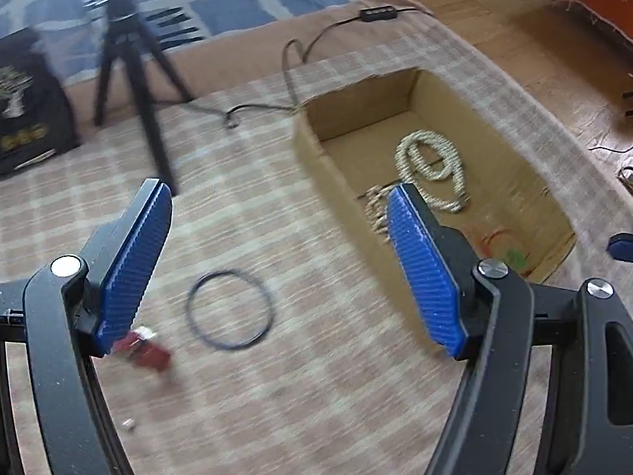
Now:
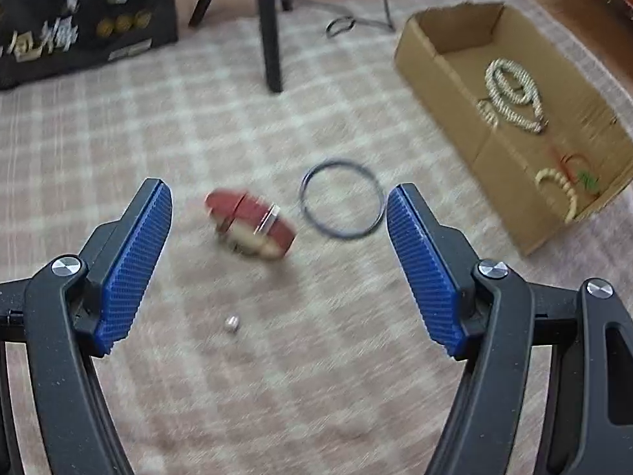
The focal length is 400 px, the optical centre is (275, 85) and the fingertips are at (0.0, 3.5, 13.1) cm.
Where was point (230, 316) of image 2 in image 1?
[127, 418]
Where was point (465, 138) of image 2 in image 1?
[361, 235]
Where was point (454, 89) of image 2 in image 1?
[340, 192]
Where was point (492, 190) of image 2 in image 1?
[394, 288]
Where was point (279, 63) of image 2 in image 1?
[170, 166]
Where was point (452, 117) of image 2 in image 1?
[345, 217]
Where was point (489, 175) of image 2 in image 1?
[391, 271]
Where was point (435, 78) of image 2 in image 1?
[325, 176]
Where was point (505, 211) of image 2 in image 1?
[409, 310]
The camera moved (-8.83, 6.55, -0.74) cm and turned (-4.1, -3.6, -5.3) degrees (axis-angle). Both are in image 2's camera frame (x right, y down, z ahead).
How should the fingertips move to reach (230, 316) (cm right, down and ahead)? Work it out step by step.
Same point in image 1: (127, 418)
Lens distortion: too large to triangulate
Depth ≈ 23.7 cm
Right of the camera ≈ -3.0 cm
Down from the camera ≈ 15.6 cm
Offset = (right, down, depth) - fingertips = (-3.0, 15.6, 23.7) - (0.0, 3.5, 13.1) = (-3.0, 12.1, 10.6) cm
Would the fingertips close on that exact spot? no
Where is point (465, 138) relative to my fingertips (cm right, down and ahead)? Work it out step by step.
Same point in image 1: (361, 235)
Lens distortion: too large to triangulate
Depth ≈ 32.2 cm
Right of the camera ≈ 16.7 cm
Down from the camera ≈ 4.6 cm
Offset = (right, down, depth) - fingertips = (16.7, 4.6, 32.2) - (0.0, 3.5, 13.1) = (16.7, 1.1, 19.1) cm
Would the fingertips close on that exact spot? no
